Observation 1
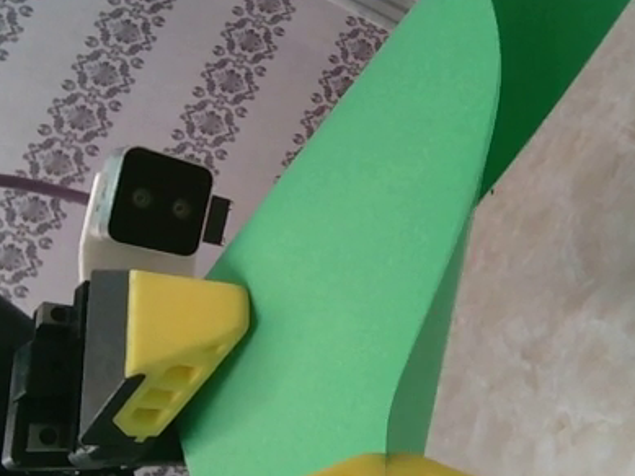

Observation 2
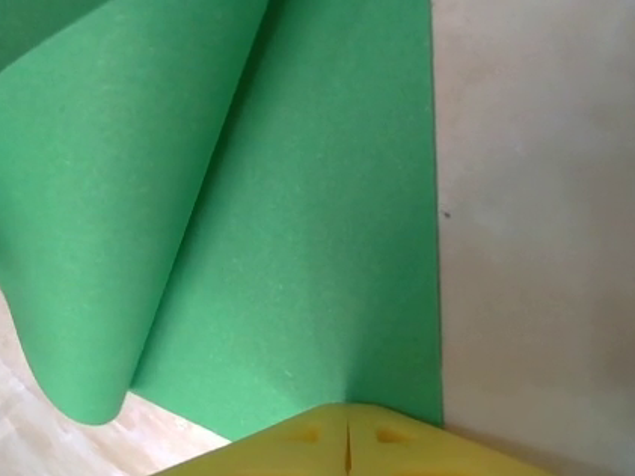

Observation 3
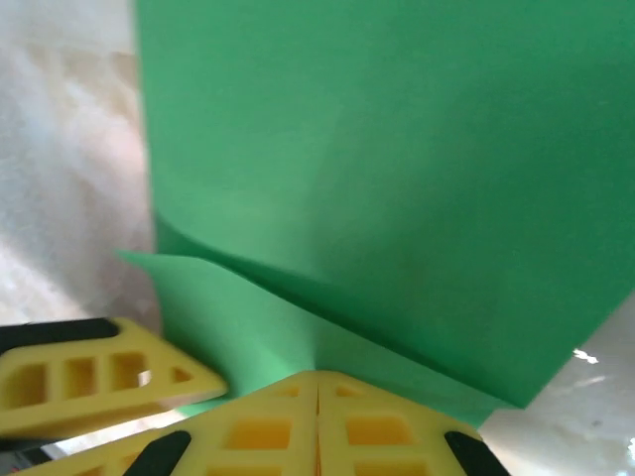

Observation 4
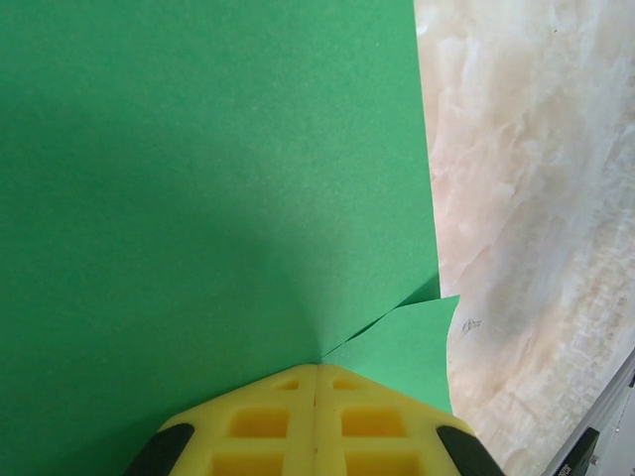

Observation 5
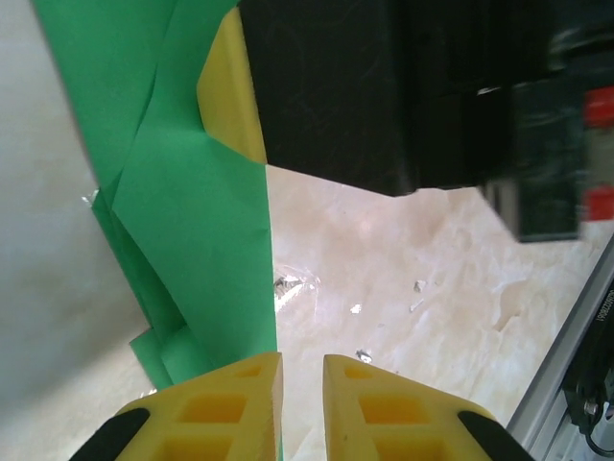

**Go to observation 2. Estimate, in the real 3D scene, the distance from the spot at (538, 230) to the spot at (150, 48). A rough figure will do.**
5 centimeters

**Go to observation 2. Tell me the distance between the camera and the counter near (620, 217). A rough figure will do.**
6 centimeters

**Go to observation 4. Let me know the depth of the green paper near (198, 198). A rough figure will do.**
6 centimeters

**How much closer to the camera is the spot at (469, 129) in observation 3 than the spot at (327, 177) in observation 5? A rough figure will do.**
2 centimeters

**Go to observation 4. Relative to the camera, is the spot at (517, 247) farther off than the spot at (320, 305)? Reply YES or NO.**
YES

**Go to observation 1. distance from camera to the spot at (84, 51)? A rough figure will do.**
78 centimeters

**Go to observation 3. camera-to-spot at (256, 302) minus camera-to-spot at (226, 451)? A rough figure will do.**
4 centimeters

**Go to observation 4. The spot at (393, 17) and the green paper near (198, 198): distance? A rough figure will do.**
5 centimeters

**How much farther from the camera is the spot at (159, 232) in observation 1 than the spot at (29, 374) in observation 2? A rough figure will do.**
10 centimeters

